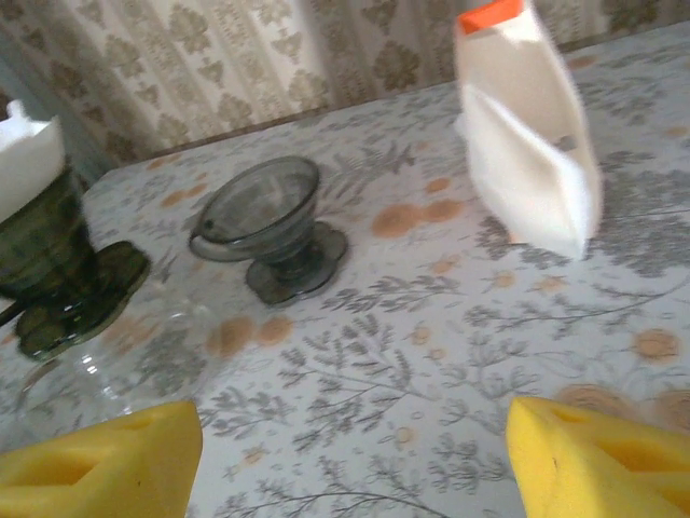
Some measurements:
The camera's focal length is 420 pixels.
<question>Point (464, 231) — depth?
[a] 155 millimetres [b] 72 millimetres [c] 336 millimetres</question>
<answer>c</answer>
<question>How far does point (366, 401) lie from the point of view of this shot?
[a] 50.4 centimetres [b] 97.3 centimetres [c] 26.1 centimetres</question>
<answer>c</answer>
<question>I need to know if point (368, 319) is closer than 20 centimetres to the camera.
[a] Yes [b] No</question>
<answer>b</answer>
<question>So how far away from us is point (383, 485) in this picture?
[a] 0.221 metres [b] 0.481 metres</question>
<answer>a</answer>
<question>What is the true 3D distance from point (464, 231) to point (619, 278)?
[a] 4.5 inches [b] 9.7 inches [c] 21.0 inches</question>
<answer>a</answer>
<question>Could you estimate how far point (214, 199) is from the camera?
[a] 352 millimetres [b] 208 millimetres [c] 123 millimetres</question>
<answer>a</answer>
